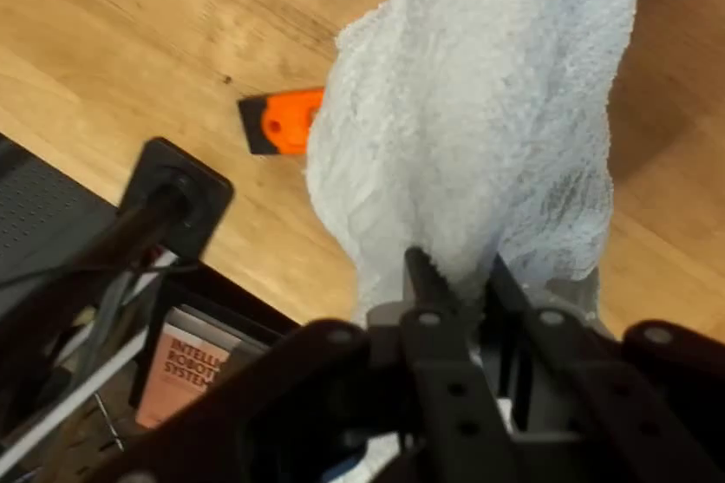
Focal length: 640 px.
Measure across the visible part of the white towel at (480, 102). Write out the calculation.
True size ≈ 7.7 cm
Endpoints: (327, 84), (607, 118)
Size in the image = √((607 − 327)² + (118 − 84)²) = 282 px
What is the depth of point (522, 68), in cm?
14.2
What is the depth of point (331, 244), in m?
0.483
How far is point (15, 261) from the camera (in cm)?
110.0
